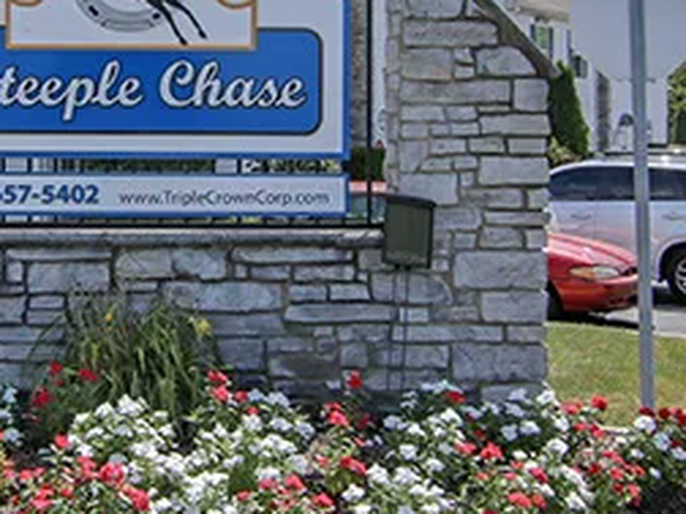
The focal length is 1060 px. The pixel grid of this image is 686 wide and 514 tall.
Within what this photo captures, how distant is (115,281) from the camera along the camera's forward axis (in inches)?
207

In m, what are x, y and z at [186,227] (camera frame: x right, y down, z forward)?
(-0.80, -0.15, 5.41)

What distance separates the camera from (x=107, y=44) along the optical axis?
5252 millimetres

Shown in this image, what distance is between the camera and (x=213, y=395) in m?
4.60

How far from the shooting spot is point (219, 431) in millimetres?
4322

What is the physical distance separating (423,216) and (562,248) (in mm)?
5600

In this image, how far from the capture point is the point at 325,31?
5.51 m

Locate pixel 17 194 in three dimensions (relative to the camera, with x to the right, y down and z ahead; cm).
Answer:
(-165, -31, 526)

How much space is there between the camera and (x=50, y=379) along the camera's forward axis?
15.7 ft

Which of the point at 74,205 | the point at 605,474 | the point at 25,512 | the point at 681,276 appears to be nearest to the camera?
the point at 25,512

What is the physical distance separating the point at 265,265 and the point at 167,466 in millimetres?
1731

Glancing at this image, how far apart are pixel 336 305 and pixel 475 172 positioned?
0.97 m

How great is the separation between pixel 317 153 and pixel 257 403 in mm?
1418

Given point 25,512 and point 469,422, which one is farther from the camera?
point 469,422

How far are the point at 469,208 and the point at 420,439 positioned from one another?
1.33m

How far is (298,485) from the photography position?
377 centimetres

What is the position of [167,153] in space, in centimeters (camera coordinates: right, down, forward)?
(-90, -53, 537)

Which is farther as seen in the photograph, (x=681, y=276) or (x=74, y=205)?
(x=681, y=276)

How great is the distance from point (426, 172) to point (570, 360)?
3.06 metres

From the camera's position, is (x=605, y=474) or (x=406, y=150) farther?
(x=406, y=150)

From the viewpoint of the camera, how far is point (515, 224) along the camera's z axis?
559 centimetres

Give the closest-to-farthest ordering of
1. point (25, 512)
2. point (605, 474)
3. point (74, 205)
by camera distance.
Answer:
1. point (25, 512)
2. point (605, 474)
3. point (74, 205)

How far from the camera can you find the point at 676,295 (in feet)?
41.9
